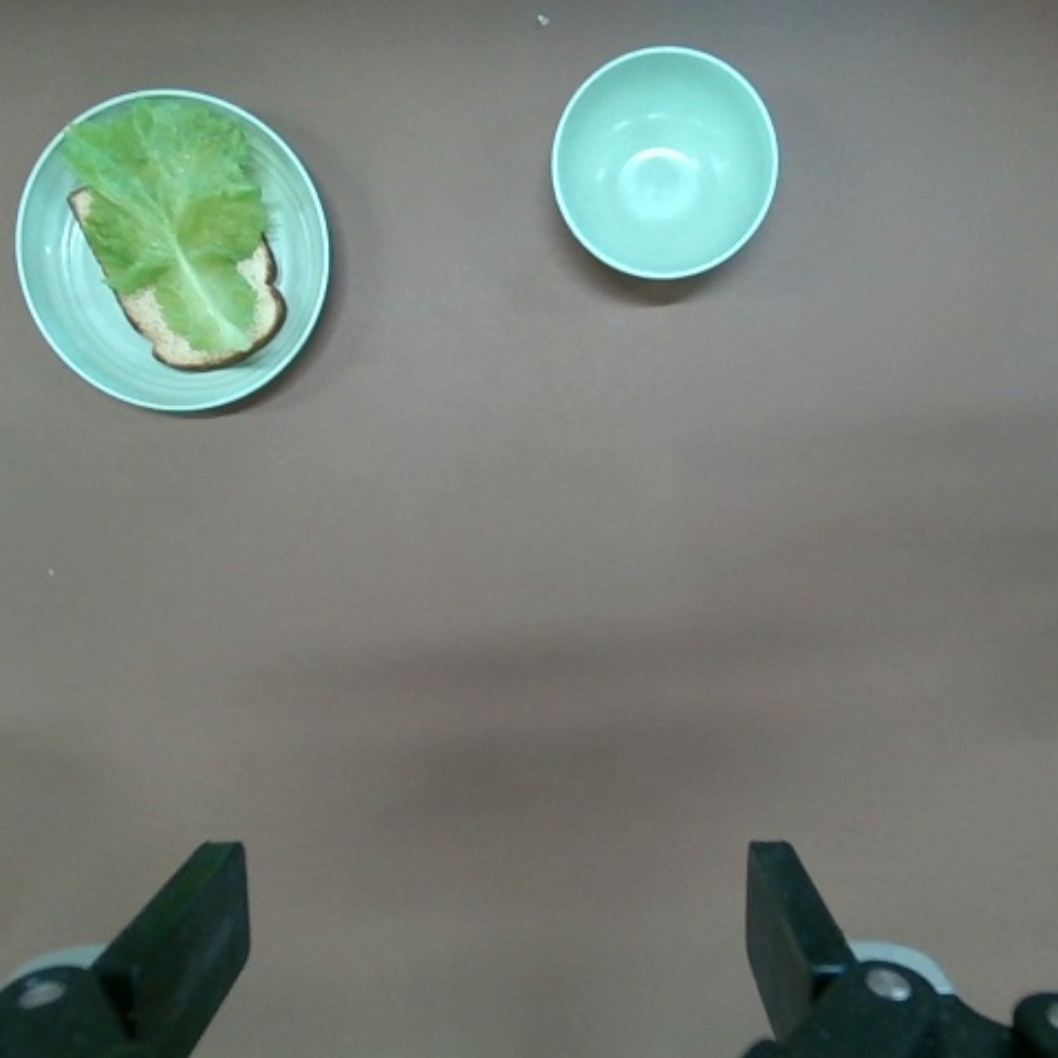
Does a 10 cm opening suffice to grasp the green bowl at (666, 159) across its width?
No
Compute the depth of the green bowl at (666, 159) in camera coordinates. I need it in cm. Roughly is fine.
55 cm
